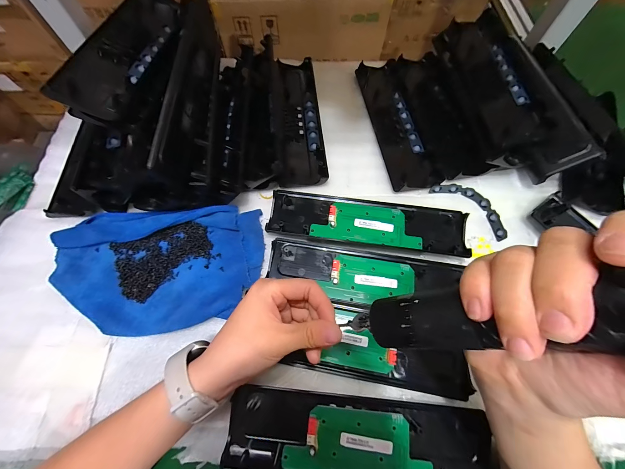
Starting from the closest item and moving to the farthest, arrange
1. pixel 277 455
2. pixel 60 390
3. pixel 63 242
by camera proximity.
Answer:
pixel 277 455 → pixel 60 390 → pixel 63 242

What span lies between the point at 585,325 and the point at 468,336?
0.154 ft

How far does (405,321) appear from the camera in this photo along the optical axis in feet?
0.528

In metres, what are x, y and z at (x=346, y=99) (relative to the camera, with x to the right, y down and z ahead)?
(0.055, -0.217, 0.431)

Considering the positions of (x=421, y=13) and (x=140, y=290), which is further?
(x=421, y=13)

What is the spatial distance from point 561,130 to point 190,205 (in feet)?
1.580

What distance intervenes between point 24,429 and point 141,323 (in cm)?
13.7

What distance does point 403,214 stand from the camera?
0.343 metres

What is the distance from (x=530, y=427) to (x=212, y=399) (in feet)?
0.705

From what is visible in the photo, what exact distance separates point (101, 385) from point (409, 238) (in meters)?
0.378

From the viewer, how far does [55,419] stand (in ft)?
0.875

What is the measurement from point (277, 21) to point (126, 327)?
0.948 meters

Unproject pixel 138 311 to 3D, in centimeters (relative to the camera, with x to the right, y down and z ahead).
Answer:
(-19.8, 8.7, 30.1)

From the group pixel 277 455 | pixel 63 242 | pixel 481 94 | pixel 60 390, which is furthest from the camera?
pixel 481 94

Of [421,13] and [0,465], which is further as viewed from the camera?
[421,13]

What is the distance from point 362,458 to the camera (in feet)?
0.814

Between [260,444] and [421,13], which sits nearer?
[260,444]

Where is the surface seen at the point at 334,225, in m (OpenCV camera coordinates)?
(0.028, -0.011, 0.335)

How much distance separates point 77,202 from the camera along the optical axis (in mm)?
382

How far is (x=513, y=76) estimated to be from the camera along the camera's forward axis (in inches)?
14.91

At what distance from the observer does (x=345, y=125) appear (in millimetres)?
411

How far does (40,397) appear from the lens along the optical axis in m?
0.270

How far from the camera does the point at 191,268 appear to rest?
0.323 metres
